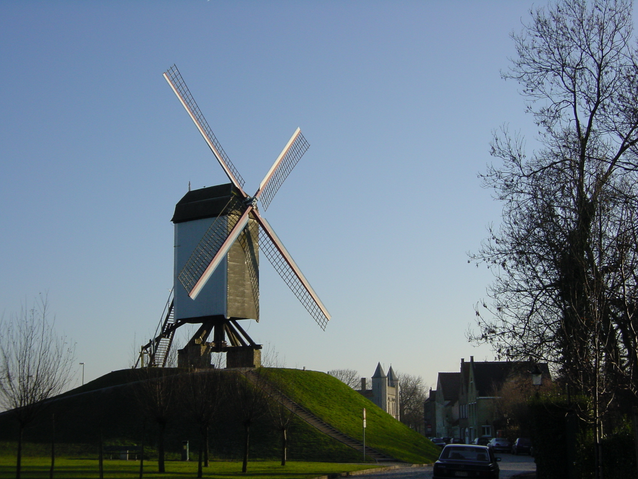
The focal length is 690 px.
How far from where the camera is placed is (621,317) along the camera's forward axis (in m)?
16.1

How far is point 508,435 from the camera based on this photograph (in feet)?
188

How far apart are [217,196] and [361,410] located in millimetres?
15684

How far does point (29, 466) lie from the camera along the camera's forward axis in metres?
26.8

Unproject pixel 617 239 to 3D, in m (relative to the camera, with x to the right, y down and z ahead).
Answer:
(6.33, -0.01, 14.59)

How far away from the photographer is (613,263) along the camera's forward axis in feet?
50.1

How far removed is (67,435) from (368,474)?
1648 cm

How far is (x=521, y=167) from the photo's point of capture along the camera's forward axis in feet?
64.6

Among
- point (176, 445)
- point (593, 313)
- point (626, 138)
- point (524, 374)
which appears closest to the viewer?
point (593, 313)

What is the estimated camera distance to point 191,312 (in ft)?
126

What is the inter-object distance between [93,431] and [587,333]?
27.9m

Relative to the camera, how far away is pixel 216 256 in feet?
120

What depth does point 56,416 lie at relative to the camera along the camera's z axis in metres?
36.0

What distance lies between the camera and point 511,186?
64.2 ft

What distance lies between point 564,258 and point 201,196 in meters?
27.2

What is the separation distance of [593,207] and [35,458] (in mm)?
26605

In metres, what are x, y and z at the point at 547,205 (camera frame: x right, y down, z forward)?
(5.62, -0.82, 16.97)

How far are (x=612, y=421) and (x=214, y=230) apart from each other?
22.7 meters

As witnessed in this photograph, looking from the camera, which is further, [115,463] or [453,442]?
[453,442]

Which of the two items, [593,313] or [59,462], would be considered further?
[59,462]

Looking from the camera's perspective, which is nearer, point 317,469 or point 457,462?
point 457,462

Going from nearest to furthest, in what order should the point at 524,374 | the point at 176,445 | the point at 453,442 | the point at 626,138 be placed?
the point at 626,138 → the point at 524,374 → the point at 176,445 → the point at 453,442

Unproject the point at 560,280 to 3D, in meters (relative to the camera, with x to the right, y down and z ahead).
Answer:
(5.75, 0.98, 16.39)
